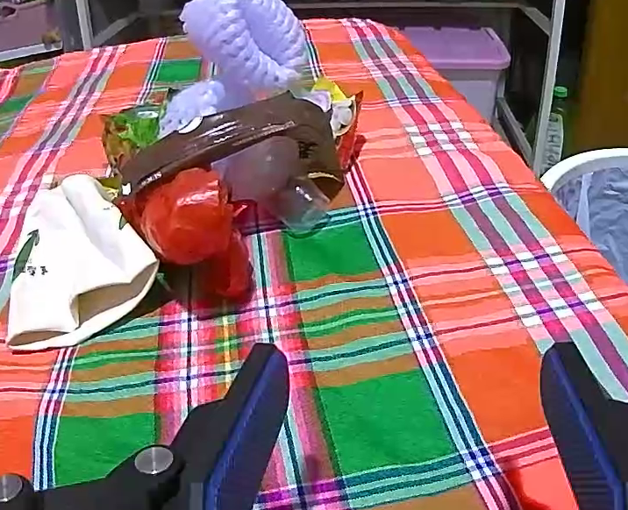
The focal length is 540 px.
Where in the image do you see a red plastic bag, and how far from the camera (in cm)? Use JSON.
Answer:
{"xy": [191, 216], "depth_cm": 20.7}

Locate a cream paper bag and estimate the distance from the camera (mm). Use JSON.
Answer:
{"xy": [74, 265], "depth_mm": 254}

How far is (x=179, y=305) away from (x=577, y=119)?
119.7 cm

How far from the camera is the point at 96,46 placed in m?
1.092

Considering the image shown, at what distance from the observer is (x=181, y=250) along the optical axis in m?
0.216

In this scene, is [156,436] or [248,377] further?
[156,436]

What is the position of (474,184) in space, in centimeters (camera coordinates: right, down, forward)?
(9.6, -4.2, 31.4)

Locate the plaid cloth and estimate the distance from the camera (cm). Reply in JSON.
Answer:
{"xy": [407, 300], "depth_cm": 24.3}

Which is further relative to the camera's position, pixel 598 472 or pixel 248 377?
pixel 248 377

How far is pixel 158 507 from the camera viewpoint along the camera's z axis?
0.074 m

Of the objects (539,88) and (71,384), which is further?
(539,88)

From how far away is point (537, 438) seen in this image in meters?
0.179

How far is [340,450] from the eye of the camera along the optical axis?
18.5cm

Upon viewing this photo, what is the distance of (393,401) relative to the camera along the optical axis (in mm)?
200

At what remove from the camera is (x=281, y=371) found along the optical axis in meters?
0.117

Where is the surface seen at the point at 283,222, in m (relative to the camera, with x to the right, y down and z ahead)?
(-0.017, -0.018, 0.298)

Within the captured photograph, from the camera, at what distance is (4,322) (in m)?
0.248

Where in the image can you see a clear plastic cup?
(292, 188)

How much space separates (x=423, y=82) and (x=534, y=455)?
0.349m

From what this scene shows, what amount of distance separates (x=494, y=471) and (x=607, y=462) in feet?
0.352

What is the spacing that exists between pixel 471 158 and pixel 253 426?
0.278 metres

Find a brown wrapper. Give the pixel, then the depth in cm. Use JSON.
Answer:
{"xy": [240, 139], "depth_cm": 24.4}
